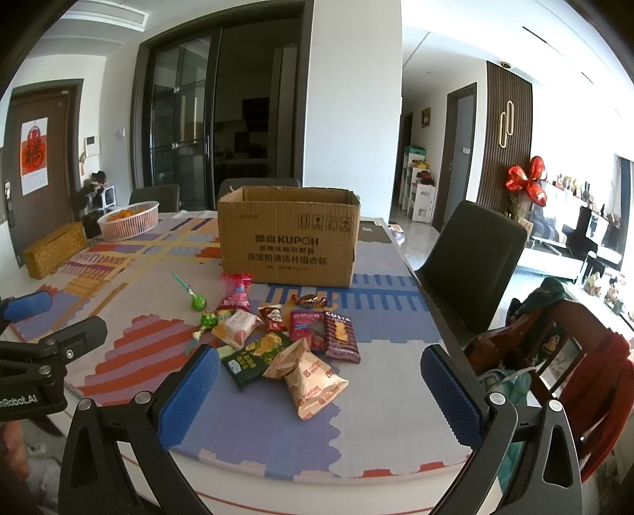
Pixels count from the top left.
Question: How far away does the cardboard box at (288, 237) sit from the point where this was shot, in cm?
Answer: 37.2

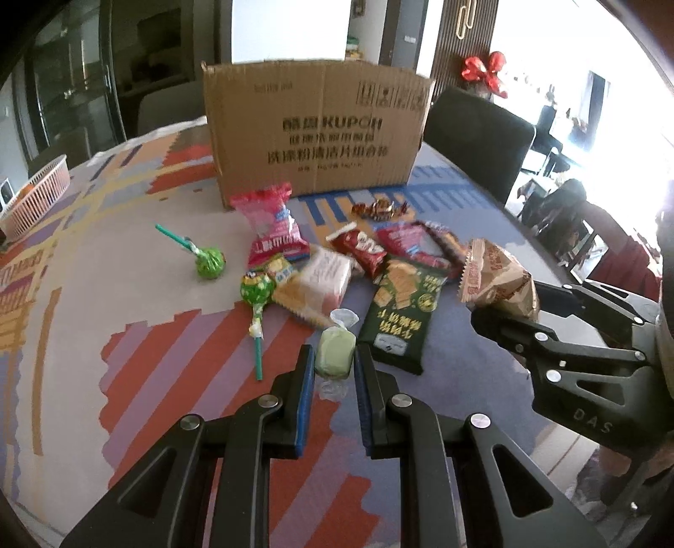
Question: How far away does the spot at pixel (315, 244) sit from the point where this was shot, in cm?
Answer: 22.5

